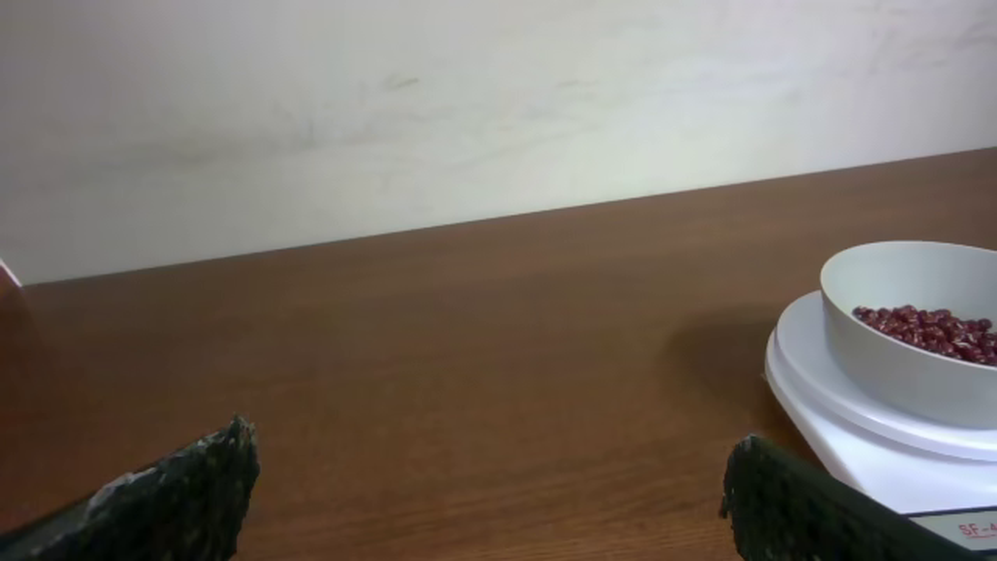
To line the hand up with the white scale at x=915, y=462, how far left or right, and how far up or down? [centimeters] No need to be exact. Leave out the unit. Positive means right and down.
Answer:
+21, +12
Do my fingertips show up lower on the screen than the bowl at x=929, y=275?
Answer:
yes
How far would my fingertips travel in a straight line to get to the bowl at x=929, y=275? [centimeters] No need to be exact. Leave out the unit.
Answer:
34
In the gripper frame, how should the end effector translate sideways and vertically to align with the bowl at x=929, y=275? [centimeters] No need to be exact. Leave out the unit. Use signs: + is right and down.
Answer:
+26, +6
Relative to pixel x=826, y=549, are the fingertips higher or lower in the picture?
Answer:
higher
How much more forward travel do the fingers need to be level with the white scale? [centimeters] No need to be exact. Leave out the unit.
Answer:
11
